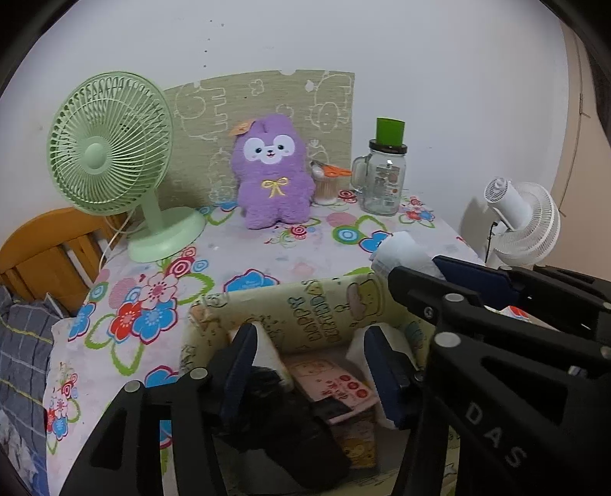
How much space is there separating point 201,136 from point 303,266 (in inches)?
13.71

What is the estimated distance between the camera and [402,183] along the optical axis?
1.361 feet

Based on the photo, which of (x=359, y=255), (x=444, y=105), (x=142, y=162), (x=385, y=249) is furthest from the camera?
(x=444, y=105)

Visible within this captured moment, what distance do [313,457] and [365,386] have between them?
0.07 m

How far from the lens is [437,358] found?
47 millimetres

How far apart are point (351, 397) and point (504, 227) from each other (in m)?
0.70

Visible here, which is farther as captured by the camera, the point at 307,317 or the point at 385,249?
the point at 307,317

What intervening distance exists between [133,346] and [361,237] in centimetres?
37.6

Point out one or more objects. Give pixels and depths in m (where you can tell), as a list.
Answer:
- yellow fabric bin (306, 306): 0.172 m
- pink wipes pack (336, 386): 0.146 m
- crumpled black bag (268, 386)

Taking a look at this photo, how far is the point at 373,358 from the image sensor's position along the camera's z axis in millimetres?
98

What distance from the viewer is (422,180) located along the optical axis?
0.58m

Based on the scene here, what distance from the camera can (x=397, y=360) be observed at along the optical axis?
0.08 m

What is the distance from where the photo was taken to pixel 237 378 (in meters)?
0.08

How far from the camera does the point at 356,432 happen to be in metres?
0.13

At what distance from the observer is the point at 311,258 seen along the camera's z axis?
13.75 inches

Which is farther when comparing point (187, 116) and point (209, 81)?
point (187, 116)

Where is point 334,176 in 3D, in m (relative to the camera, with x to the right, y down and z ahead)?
(0.052, -0.131, 0.414)

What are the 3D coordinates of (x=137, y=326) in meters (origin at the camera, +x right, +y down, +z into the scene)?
(-0.223, 0.098, 0.244)
